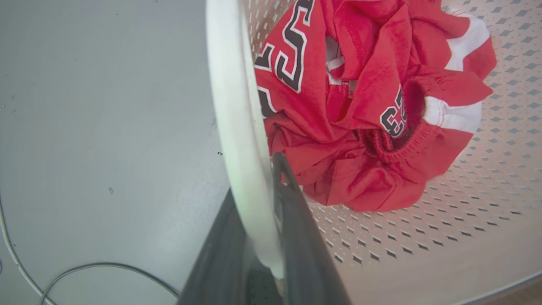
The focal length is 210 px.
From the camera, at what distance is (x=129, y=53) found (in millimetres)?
424

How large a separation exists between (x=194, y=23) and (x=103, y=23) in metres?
0.191

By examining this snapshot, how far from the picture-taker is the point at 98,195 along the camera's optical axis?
1.374ft

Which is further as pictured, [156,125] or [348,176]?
[156,125]

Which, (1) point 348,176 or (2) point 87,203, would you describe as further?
(2) point 87,203

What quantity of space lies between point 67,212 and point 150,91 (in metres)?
0.306

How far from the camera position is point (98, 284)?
40.2cm

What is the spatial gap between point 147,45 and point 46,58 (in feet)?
0.717

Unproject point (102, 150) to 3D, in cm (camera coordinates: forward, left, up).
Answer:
(42.1, 34.5, -1.0)

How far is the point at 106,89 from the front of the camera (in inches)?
16.61

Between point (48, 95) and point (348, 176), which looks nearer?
point (348, 176)

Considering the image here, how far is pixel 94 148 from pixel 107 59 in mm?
187

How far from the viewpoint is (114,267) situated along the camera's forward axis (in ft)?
1.349

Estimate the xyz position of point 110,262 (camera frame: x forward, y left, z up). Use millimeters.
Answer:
(412, 326, -239)

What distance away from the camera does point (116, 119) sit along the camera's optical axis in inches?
16.59

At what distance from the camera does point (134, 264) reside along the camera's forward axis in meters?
0.411

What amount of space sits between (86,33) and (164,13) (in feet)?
0.558

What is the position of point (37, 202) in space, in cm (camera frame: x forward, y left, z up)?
(41.2, 48.9, -12.1)

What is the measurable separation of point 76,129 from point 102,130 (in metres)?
0.056

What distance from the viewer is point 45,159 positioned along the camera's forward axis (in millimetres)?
414

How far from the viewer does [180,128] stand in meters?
0.420
